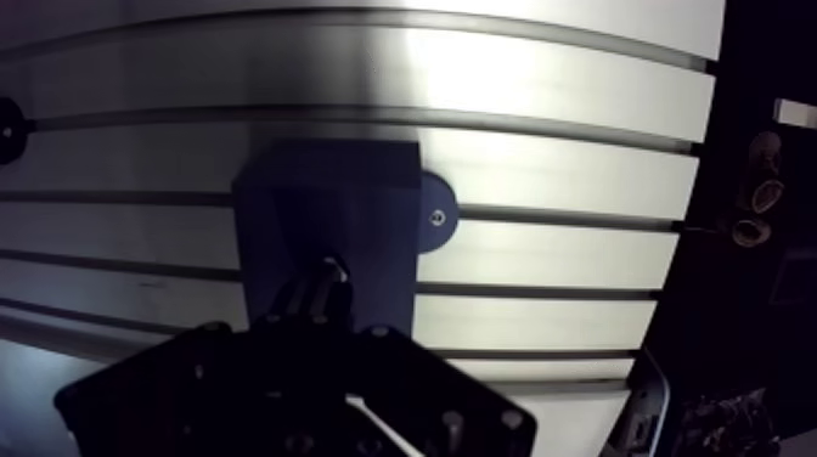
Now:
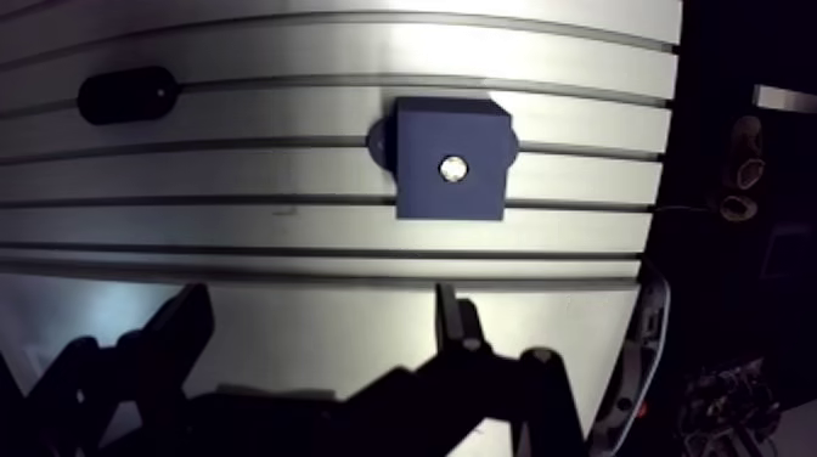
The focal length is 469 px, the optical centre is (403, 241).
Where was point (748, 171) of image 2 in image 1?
[764, 194]
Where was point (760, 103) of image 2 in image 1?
[781, 120]
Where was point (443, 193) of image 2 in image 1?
hidden
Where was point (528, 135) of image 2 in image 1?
[476, 196]
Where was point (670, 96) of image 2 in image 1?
[700, 138]
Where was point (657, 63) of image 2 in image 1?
[683, 88]
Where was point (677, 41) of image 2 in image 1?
[715, 57]
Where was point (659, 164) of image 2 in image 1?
[674, 236]
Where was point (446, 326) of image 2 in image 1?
moved
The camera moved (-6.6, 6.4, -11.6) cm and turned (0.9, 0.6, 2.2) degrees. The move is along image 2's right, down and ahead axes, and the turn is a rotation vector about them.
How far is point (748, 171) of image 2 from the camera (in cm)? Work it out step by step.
In image 1: (764, 194)
Lens distortion: too large to triangulate
Estimated depth ~ 122.0 cm
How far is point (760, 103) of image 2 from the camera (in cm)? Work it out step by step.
In image 1: (781, 120)
Lens distortion: too large to triangulate
Estimated depth ~ 122.7 cm
